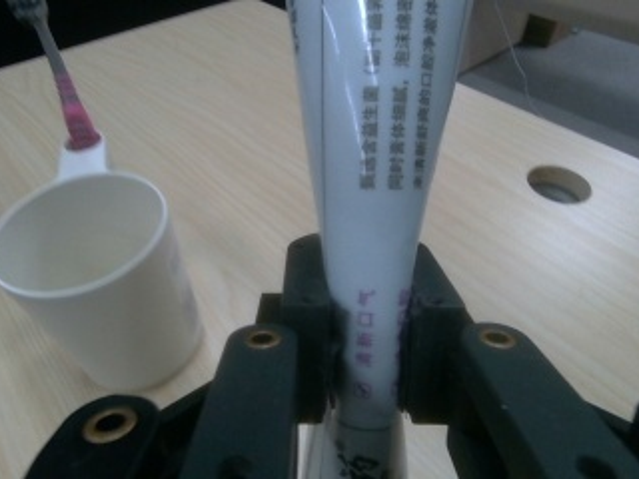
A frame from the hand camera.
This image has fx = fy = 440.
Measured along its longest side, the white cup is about 11.3 cm.
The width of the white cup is 7.2 cm.
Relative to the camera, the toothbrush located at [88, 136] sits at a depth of 23.7 cm.
